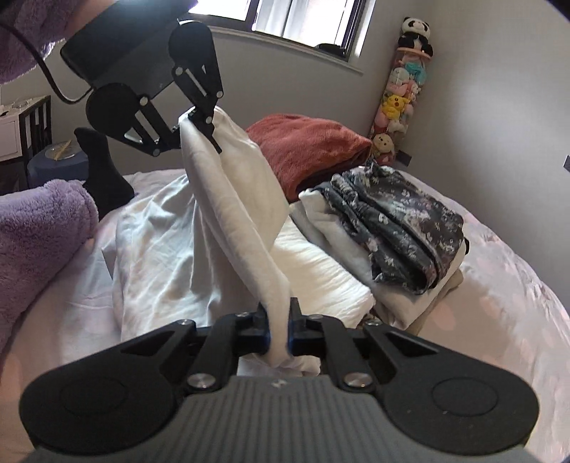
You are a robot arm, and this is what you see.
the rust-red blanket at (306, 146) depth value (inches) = 18.0
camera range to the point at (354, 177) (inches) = 15.4
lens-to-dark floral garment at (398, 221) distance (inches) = 13.5
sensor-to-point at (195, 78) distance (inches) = 7.6
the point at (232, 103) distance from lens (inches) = 50.2
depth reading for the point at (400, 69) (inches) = 58.4
